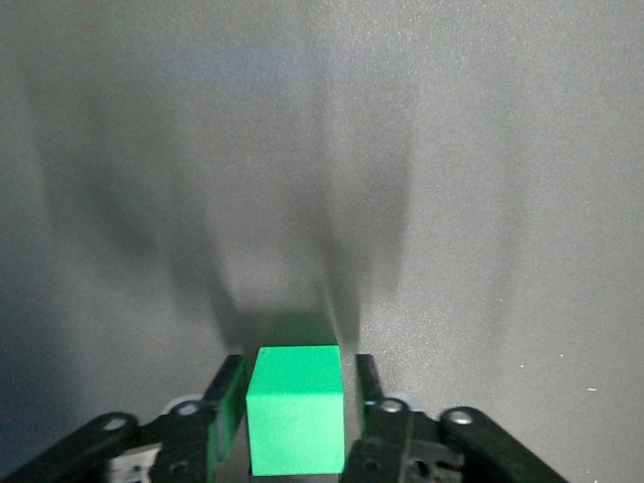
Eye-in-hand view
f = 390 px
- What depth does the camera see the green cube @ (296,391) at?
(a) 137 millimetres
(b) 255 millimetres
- (a)
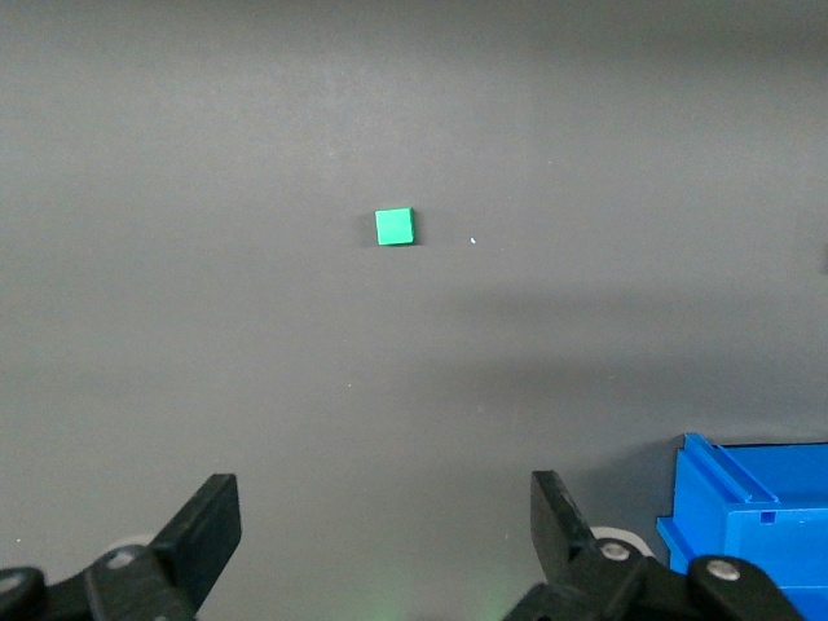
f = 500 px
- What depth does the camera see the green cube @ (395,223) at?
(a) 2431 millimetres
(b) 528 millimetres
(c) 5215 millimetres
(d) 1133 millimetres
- (b)
